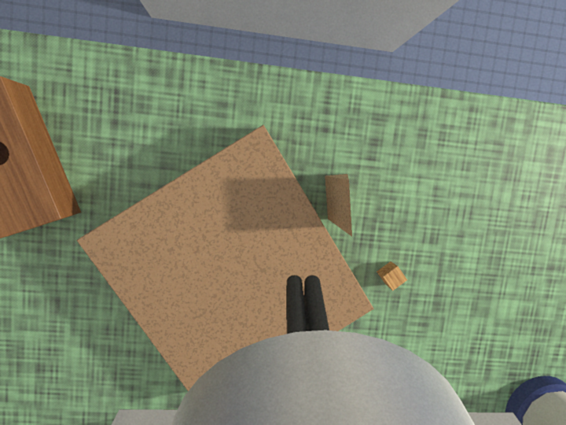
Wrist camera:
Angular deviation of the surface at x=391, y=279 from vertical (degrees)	89
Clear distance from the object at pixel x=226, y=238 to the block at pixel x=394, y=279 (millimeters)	27
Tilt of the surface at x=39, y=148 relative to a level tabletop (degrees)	90
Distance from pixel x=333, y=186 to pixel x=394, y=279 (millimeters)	124
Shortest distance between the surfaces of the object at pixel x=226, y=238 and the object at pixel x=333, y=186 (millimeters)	11
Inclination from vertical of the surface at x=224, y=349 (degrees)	90
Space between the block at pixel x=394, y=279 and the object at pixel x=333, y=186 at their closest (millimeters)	67
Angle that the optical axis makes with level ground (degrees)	81
